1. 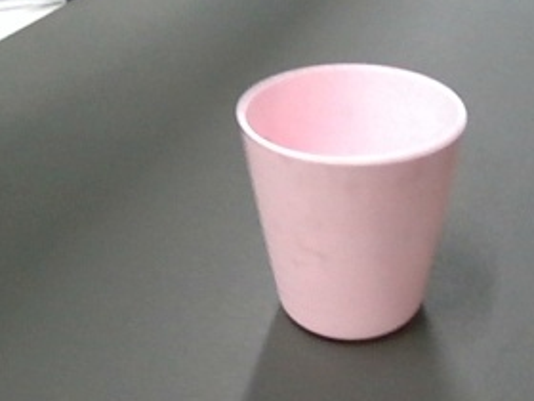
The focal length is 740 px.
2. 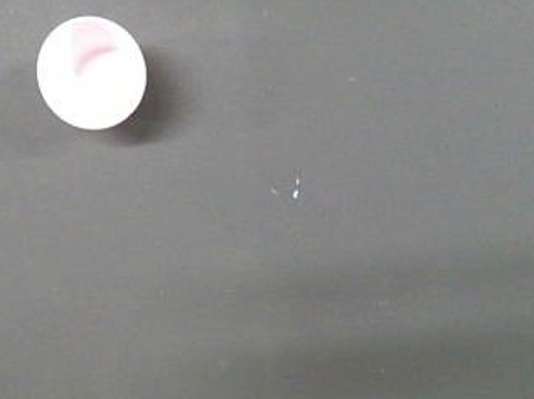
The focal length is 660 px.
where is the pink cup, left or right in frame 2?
left

